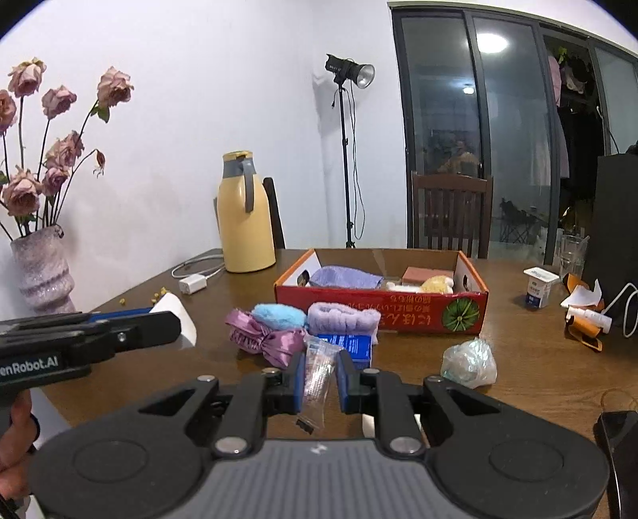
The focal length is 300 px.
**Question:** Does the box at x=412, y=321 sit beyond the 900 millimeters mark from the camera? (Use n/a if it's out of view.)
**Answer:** no

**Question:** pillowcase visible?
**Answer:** no

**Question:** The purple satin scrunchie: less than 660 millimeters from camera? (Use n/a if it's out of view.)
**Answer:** yes

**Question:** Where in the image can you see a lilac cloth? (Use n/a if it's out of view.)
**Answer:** x=344, y=277

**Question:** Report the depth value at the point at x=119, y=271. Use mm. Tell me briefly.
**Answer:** Roughly 684 millimeters.

